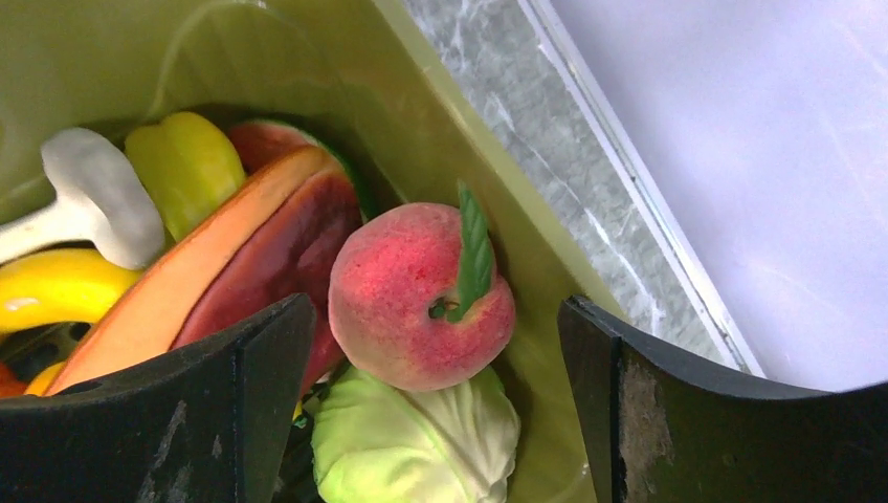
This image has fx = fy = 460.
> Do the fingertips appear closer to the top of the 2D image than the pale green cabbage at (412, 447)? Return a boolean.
True.
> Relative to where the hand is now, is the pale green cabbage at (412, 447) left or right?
Left.
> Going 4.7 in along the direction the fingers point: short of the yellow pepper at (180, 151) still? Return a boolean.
False
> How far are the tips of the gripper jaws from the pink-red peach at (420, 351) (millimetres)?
18 mm.
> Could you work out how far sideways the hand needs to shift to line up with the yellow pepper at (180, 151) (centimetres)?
11.6 cm left.
